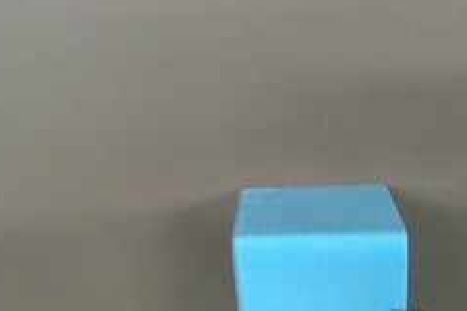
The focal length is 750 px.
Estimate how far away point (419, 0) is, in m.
0.304
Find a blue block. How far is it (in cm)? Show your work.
Location: (321, 254)
Edges: (238, 294), (406, 294)
Apparent size = 406 - 238 = 168 px
True size ≈ 5.7 cm
Distance from the camera = focal length × true size / apparent size = 750 × 5.7 / 168 = 25.4 cm
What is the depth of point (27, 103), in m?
0.320
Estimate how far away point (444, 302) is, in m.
0.316
